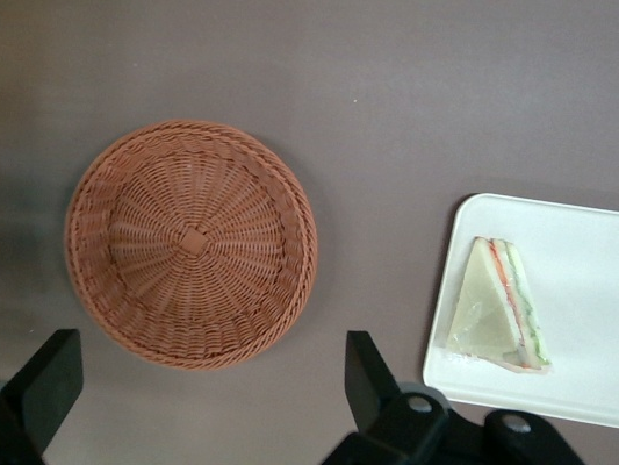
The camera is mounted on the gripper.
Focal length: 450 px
<question>Is the gripper going to be short of the basket at (192, 233) even after moving 89 centimetres in the direction it points?</question>
<answer>No</answer>
<question>What side-to-side motion aligns the claw with the basket at (192, 233)?</question>
<answer>Left: 5.8 centimetres</answer>
